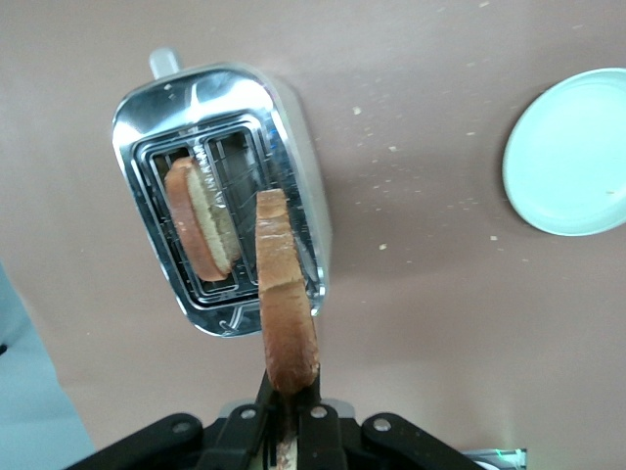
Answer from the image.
### I need to know: is the slice @ (285, 294) nearer the camera than the surface at (60, 23) is?
[A] Yes
[B] No
[A]

### Between the surface at (313, 156) and the surface at (149, 265), which is further from where the shot was taken?
[A] the surface at (313, 156)
[B] the surface at (149, 265)
[B]

### what is distance of the surface at (313, 29) to the camera
[A] 66 inches
[B] 34 inches
[C] 18 inches
[C]

